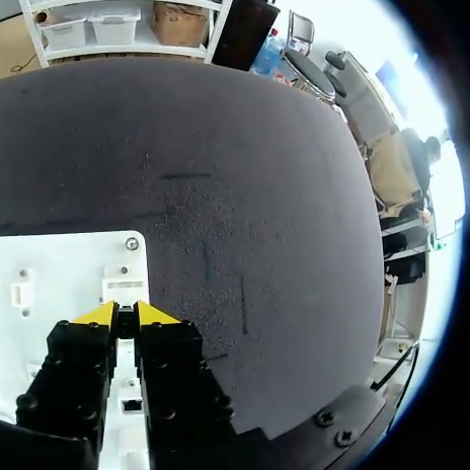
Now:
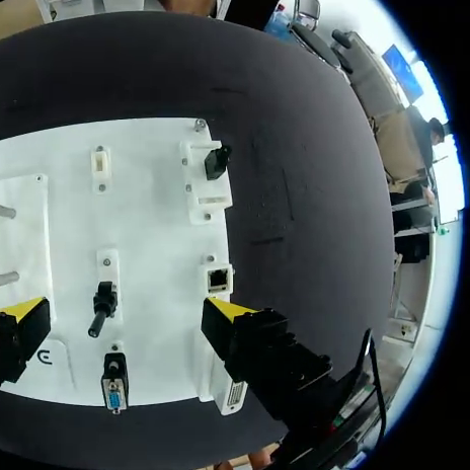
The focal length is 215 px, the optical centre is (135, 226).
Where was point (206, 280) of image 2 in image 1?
[119, 406]
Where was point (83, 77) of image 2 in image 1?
[19, 167]
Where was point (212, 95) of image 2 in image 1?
[161, 188]
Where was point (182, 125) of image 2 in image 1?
[113, 241]
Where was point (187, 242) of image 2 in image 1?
hidden
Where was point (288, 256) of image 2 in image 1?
[233, 370]
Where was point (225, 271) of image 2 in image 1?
[139, 402]
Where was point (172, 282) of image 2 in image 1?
hidden
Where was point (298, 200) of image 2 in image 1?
[257, 309]
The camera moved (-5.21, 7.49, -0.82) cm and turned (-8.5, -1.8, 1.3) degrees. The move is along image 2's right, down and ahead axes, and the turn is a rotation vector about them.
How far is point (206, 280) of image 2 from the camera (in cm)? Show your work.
In image 1: (119, 406)
Lens distortion: too large to triangulate
Depth: about 13.8 cm
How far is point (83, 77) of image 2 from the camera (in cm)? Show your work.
In image 1: (19, 167)
Lens distortion: too large to triangulate
Depth: about 17.8 cm
